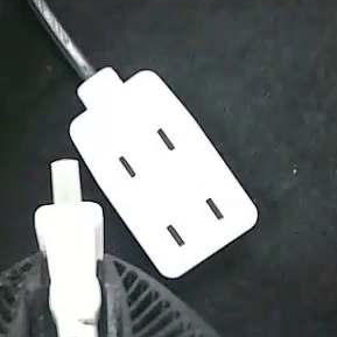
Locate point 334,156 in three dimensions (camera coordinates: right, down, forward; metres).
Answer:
(0.047, -0.003, 0.160)

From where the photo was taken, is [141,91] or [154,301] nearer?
[154,301]

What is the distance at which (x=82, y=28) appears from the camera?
0.507 ft

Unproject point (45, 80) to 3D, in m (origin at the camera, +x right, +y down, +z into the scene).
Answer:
(-0.036, -0.026, 0.154)

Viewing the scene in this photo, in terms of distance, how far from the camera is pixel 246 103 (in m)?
0.158

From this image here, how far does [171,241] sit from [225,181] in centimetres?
2.2

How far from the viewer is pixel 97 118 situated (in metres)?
0.146

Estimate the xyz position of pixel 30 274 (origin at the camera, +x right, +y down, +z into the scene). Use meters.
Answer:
(-0.031, 0.024, 0.118)

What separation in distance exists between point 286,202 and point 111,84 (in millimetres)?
61

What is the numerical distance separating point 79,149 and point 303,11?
0.244 ft

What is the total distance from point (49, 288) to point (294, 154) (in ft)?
0.265

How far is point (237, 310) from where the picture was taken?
0.159 metres

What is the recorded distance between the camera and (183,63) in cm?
15.7

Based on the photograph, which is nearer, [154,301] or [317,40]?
[154,301]

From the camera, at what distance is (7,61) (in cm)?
15.3

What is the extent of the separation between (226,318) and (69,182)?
0.215ft

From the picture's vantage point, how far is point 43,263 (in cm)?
12.3

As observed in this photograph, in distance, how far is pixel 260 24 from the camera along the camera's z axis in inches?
6.21

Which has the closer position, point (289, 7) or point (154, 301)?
point (154, 301)

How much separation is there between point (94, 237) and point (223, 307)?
0.173ft

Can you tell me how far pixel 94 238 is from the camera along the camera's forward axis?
4.97 inches
